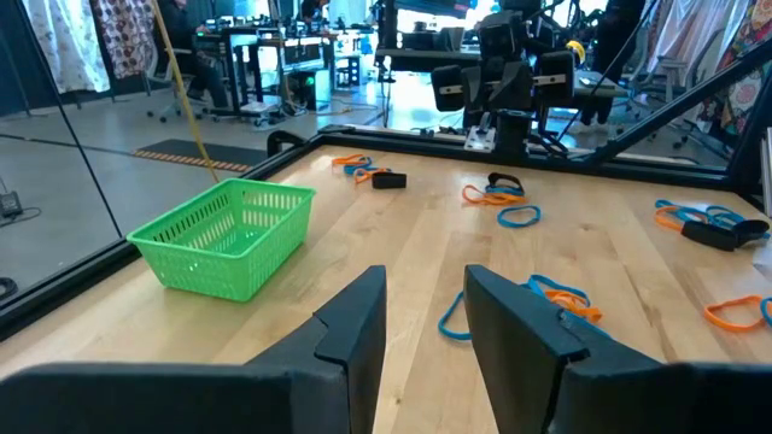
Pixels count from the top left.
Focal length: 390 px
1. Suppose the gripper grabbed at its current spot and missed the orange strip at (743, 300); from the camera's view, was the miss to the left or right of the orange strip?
left
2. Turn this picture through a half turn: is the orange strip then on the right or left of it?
left
